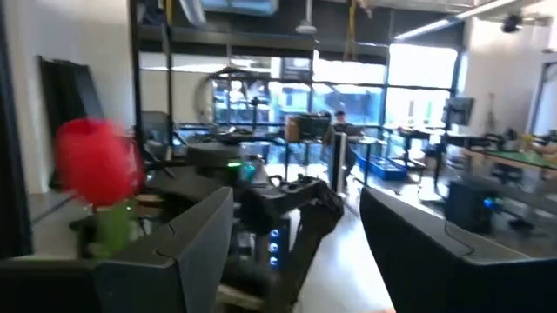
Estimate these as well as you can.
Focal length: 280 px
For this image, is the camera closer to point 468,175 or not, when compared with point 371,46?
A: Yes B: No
A
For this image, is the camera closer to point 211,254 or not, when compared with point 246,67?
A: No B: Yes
B
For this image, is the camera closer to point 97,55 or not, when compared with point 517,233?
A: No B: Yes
A
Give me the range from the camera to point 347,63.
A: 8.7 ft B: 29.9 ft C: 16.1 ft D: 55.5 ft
C
